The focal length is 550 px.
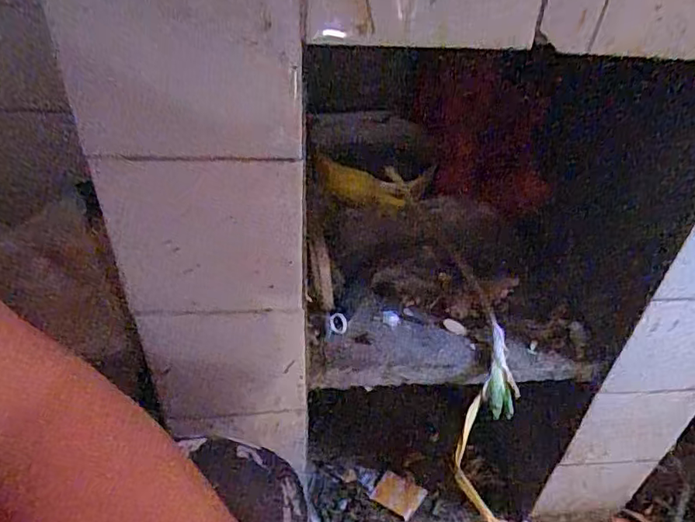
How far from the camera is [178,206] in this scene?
16.81 inches

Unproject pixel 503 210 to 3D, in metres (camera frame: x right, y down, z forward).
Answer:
(0.179, -0.058, 0.637)

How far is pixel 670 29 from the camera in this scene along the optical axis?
38.3 centimetres

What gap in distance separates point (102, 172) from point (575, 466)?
0.69m

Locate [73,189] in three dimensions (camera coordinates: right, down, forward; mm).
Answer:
(-201, -51, 417)

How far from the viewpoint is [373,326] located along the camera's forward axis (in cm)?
65.4

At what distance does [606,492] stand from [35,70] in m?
0.84

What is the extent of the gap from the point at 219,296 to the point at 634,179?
0.41m

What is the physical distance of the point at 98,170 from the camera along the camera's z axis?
0.41 m

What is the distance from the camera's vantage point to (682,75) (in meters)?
0.43

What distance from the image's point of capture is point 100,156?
1.312 feet

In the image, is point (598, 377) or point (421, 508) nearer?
point (598, 377)

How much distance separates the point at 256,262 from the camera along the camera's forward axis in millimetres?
467

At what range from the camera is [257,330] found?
1.689 feet

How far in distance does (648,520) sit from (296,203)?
0.84 m

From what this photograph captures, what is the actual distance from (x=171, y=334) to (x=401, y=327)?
0.27 meters

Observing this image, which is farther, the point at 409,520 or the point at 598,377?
the point at 409,520

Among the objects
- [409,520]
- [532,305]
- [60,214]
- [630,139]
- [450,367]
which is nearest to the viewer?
[60,214]

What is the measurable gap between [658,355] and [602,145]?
252 millimetres

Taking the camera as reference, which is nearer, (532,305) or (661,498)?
(532,305)

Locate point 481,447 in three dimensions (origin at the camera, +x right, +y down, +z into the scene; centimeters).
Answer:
(17.8, 25.0, 71.9)

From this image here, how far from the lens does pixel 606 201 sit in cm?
58.2

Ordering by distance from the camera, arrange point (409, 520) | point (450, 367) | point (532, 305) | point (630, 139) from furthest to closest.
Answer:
point (409, 520)
point (532, 305)
point (450, 367)
point (630, 139)
